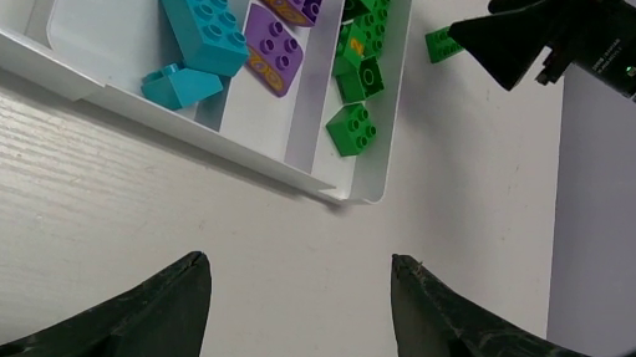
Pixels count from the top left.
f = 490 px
Q1. Taking depth into account, what's the distance between the teal-blue lego at <210, 40> and the green brick at <352, 129>? Use millimetres. No need to be exact. Write numbers in words.
A1. One hundred fifty-six millimetres.

Q2. Estimate the camera's range to the green brick at <352, 129>. Use millimetres. No need to be exact. Write numbers in words.
A2. Three hundred ninety millimetres.

Q3. How far is the teal-blue lego at <210, 40> from me, looking through this camera? Use millimetres. No need to be exact. Write numbers in words.
A3. Two hundred sixty-three millimetres.

Q4. How wide is the green brick at <352, 129> from the gripper's point of view? Use millimetres. No need to be exact. Write numbers in words.
A4. Thirty-six millimetres.

